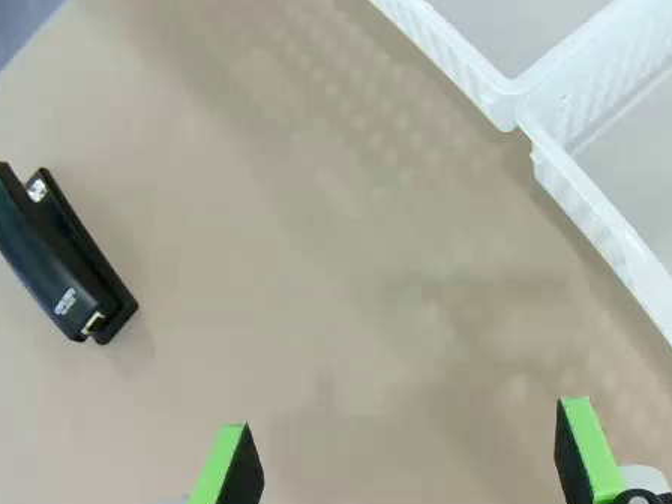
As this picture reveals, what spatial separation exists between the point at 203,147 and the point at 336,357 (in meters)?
0.133

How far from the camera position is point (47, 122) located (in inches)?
12.69

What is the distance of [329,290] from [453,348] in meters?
0.064

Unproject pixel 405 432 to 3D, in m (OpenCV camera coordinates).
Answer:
(0.032, 0.083, 0.239)

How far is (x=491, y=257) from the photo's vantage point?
0.240 metres

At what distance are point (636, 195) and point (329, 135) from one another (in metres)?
0.151

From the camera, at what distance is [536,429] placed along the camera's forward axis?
22.4 cm

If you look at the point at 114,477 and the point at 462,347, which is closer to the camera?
the point at 462,347

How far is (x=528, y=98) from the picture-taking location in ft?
0.570

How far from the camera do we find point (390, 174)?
0.257 meters

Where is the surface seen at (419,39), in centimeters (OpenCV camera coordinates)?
(3.9, -10.1, 24.4)

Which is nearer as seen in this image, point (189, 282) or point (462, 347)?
point (462, 347)

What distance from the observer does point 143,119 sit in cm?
30.0

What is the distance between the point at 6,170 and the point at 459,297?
0.255 m

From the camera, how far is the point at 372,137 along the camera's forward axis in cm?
26.2

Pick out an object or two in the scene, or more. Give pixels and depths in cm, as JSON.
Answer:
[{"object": "stapler", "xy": [54, 275], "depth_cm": 25.1}]

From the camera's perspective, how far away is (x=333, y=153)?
0.266 meters
